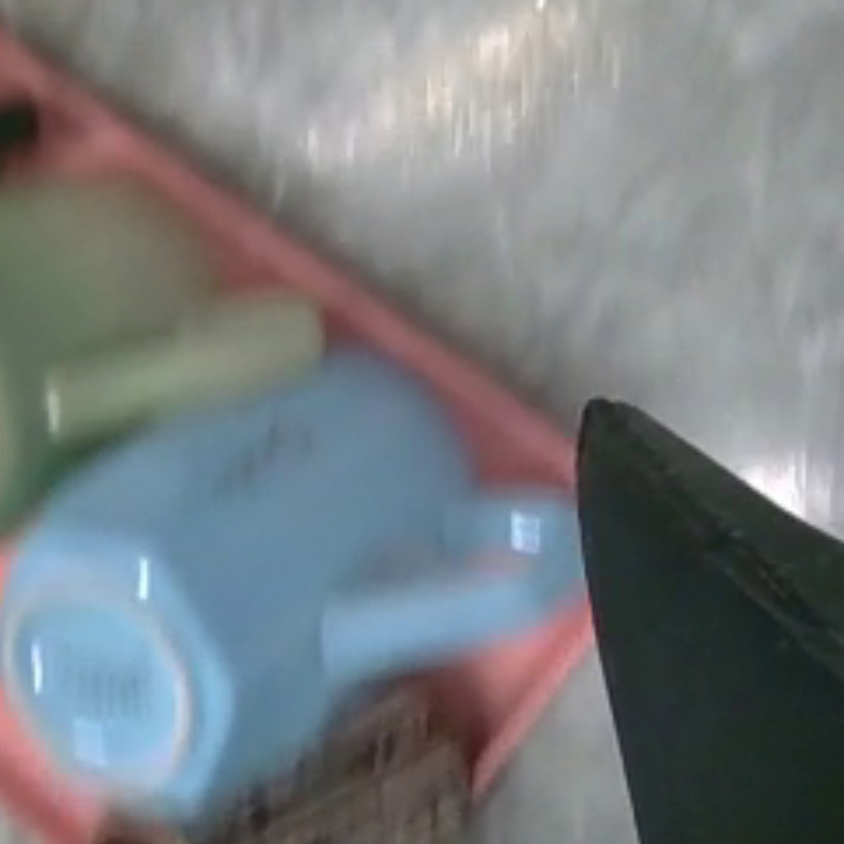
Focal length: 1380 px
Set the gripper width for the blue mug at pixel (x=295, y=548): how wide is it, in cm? 7.0 cm
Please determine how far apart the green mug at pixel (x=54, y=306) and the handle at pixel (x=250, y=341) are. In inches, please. 1.8 in
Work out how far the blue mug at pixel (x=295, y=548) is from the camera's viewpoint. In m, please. 0.283 m
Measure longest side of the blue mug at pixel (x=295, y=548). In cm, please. 12.3 cm
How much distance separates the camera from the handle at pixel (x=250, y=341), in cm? 32.3 cm
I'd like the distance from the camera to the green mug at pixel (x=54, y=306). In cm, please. 32.0 cm
